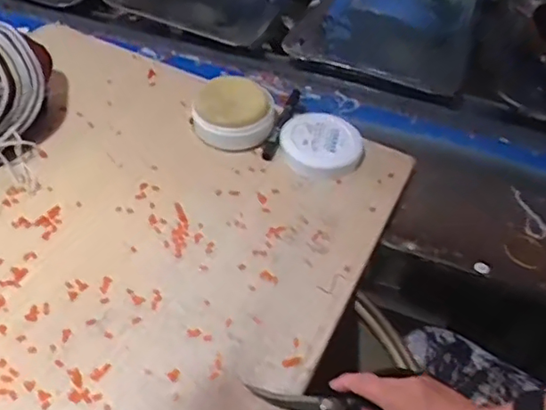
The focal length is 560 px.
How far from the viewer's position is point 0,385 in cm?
48.5

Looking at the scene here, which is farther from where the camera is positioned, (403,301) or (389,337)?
(403,301)

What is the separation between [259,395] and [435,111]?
489 mm

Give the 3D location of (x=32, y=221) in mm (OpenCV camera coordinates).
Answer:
(-263, 18, 608)

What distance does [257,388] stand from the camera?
0.505m

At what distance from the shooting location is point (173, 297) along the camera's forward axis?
1.842ft

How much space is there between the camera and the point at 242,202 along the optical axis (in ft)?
2.145

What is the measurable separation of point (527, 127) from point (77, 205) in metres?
0.597

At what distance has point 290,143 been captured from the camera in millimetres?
706

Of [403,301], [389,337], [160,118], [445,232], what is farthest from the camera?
[403,301]

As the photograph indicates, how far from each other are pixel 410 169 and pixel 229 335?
33.7 centimetres

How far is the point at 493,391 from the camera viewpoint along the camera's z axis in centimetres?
59.0

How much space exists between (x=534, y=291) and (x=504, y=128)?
0.259 m

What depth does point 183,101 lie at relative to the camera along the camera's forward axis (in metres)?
0.774

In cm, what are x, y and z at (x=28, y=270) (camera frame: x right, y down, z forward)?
(-24.9, 6.7, 56.8)

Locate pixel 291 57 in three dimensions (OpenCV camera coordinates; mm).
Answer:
(29, -231, 873)

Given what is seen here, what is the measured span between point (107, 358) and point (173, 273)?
0.112 meters

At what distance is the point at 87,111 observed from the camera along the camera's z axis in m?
0.751

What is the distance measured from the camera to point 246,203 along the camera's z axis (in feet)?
2.139

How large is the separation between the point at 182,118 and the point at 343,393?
0.422 metres

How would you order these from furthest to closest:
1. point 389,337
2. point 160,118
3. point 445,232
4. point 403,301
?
point 403,301 > point 160,118 > point 445,232 > point 389,337

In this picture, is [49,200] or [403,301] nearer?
[49,200]

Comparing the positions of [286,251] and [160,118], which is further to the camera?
[160,118]
